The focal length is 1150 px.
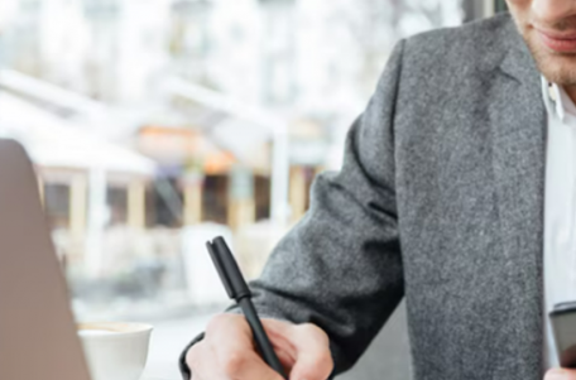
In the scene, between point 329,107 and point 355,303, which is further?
point 329,107

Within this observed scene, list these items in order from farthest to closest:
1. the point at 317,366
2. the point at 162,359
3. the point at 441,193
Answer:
1. the point at 162,359
2. the point at 441,193
3. the point at 317,366

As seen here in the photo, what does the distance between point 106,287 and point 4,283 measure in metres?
1.08

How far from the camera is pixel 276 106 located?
1982 mm

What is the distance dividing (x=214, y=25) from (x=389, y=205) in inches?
22.1

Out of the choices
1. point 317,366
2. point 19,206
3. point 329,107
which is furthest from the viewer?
point 329,107

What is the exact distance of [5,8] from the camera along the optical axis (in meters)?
1.45

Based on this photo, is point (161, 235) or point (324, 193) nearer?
point (324, 193)

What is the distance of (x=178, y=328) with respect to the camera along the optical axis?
1821mm

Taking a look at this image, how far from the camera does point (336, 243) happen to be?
4.51ft

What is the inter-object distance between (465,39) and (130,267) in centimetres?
61

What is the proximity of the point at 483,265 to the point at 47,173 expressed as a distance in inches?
23.5

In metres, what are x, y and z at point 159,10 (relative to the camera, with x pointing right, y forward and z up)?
(-0.19, 1.74, 0.27)

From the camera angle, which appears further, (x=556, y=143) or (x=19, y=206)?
(x=556, y=143)

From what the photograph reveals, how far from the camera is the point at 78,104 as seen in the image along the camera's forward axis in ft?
5.27

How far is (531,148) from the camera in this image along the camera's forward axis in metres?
1.30

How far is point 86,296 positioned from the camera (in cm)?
162

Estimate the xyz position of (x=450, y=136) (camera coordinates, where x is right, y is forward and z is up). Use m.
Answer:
(0.20, 1.37, 0.06)

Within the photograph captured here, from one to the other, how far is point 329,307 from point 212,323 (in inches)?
13.9

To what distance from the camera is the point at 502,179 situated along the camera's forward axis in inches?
51.4

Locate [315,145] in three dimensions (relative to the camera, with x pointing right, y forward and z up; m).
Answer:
(0.05, 2.08, 0.08)

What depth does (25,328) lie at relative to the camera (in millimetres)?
587

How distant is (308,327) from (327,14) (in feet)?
3.75
